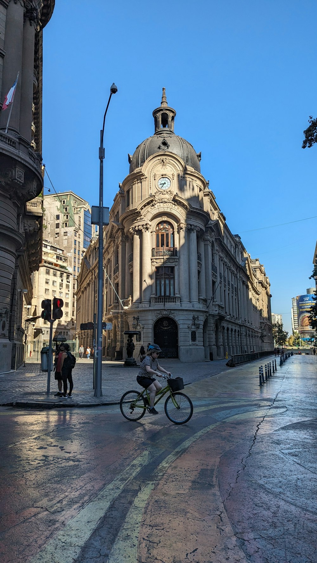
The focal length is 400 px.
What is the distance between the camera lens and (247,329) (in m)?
79.2

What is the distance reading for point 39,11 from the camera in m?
24.4

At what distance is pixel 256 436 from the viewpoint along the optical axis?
7.38m

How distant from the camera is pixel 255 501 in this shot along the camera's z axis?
4.36m

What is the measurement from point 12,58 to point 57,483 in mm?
22264

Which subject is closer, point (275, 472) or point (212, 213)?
point (275, 472)

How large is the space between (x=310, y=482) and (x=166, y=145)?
4300 cm

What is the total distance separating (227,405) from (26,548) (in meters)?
8.38

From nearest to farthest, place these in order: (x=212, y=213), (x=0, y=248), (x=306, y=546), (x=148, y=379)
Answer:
(x=306, y=546), (x=148, y=379), (x=0, y=248), (x=212, y=213)

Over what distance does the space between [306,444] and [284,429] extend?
124 cm

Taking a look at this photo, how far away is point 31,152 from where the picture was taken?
67.4 ft

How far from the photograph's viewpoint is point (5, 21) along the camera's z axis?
21422 millimetres

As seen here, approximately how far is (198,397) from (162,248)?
29218mm

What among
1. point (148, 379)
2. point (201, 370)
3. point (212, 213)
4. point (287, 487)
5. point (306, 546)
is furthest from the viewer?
point (212, 213)

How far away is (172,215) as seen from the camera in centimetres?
4112

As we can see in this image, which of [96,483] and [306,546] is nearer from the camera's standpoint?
[306,546]

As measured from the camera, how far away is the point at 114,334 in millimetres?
47719

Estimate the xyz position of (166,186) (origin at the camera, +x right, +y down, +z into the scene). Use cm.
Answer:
(81, -989, 4172)

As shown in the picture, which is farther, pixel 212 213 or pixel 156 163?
pixel 212 213

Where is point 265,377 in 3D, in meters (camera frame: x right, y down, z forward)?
(5.28, 4.75, 19.70)

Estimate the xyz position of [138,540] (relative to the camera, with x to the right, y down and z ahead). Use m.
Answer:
(-0.17, 2.27, 3.49)

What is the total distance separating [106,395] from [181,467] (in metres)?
8.35

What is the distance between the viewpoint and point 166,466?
5656 millimetres
